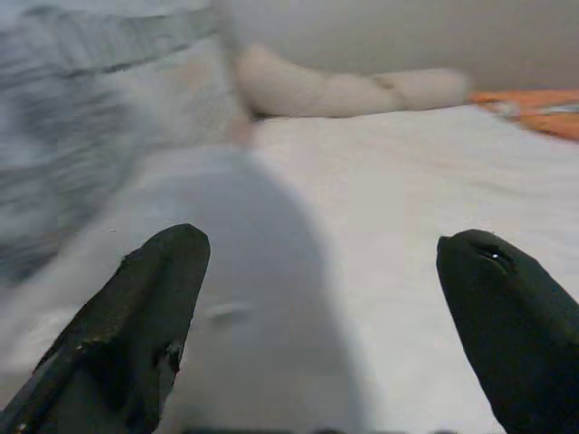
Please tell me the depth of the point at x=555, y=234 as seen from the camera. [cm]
52.6
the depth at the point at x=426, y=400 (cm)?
31.4
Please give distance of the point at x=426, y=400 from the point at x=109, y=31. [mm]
507
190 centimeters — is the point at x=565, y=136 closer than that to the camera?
yes
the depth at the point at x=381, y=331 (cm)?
38.1
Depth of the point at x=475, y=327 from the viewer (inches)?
3.2
